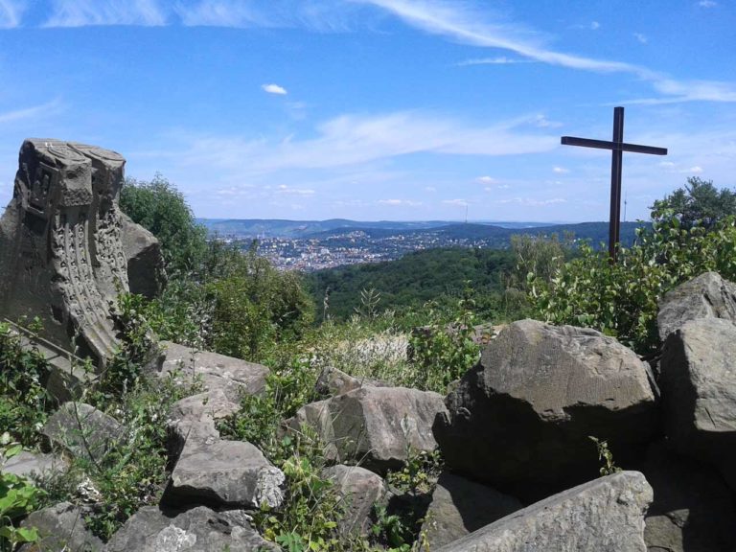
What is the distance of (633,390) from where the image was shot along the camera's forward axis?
4.06 metres

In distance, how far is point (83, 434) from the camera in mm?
4914

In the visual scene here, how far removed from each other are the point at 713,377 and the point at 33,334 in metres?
6.29

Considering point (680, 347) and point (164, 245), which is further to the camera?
point (164, 245)

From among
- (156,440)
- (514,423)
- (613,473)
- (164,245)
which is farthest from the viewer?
(164,245)

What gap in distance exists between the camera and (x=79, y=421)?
4992 millimetres

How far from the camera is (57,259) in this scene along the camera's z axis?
283 inches

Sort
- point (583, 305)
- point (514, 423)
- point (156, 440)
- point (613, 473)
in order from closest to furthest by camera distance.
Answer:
1. point (613, 473)
2. point (514, 423)
3. point (156, 440)
4. point (583, 305)

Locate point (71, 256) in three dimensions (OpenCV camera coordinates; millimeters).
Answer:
(-3014, -200, 7312)

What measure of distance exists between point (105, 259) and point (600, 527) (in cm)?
613

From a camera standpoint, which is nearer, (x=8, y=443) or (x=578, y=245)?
(x=8, y=443)

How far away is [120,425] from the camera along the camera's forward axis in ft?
18.4

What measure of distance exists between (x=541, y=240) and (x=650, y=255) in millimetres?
21313

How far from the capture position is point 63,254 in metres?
7.23

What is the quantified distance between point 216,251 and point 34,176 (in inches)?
551

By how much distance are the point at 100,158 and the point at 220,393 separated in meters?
3.12

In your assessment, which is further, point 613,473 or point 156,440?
point 156,440

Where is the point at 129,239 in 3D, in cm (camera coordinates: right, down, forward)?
(-314, -49, 949)

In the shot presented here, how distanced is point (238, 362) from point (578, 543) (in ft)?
16.1

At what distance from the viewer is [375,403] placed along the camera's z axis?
17.6 ft

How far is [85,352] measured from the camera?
720 centimetres

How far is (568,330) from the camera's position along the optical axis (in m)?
4.56

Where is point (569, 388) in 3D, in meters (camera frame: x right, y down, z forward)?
(1.16, 0.65, 4.12)
